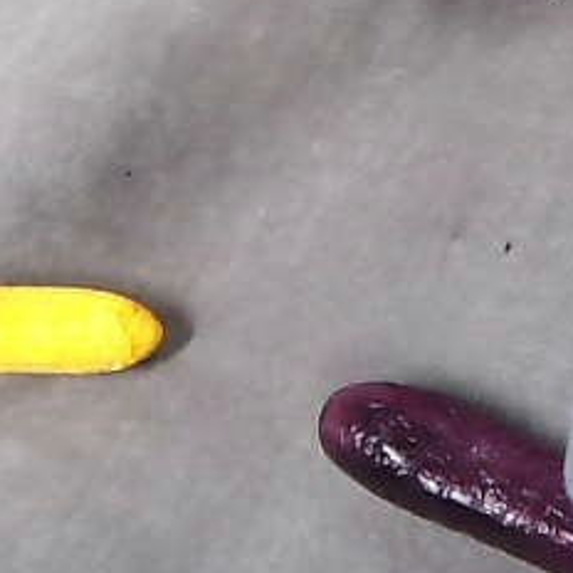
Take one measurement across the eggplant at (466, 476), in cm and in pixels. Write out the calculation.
Actual size ~ 4.5 cm
Opposite edges: (445, 525), (495, 412)
Apparent size = sqrt((495 - 445)**2 + (525 - 412)**2) = 124 px
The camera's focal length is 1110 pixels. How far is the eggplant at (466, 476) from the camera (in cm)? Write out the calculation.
Depth = focal length * actual size / apparent size = 1110 * 4.5 / 124 = 40.3 cm
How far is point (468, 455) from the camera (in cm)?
39.9
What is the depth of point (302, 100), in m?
0.57
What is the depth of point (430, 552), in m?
0.42
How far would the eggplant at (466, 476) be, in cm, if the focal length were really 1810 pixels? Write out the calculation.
Depth = focal length * actual size / apparent size = 1810 * 4.5 / 124 = 65.7 cm
